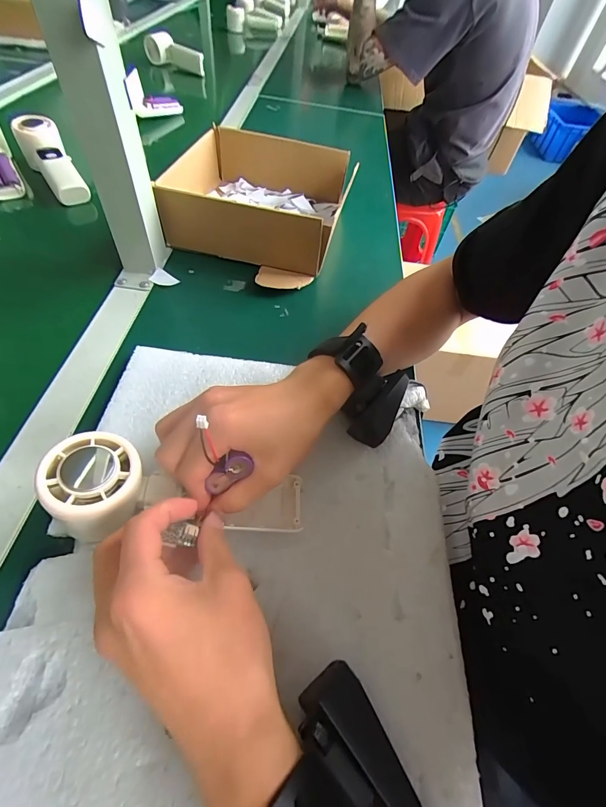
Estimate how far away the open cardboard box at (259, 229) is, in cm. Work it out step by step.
Edges: (153, 191), (349, 191)
Real size ~ 25.9 cm
Size in pixels = 349 - 153 = 196 px
Focal length ~ 360 px
Distance = focal length * real size / size in pixels = 360 * 25.9 / 196 = 47.6 cm
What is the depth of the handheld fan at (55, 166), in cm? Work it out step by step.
Edges: (25, 114), (73, 206)
Real size ~ 15.0 cm
Size in pixels = sqrt((73 - 25)**2 + (206 - 114)**2) = 104 px
Distance = focal length * real size / size in pixels = 360 * 15.0 / 104 = 51.9 cm
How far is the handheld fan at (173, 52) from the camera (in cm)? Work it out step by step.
Edges: (143, 42), (203, 58)
Real size ~ 16.0 cm
Size in pixels = sqrt((203 - 143)**2 + (58 - 42)**2) = 62 px
Distance = focal length * real size / size in pixels = 360 * 16.0 / 62 = 92.9 cm
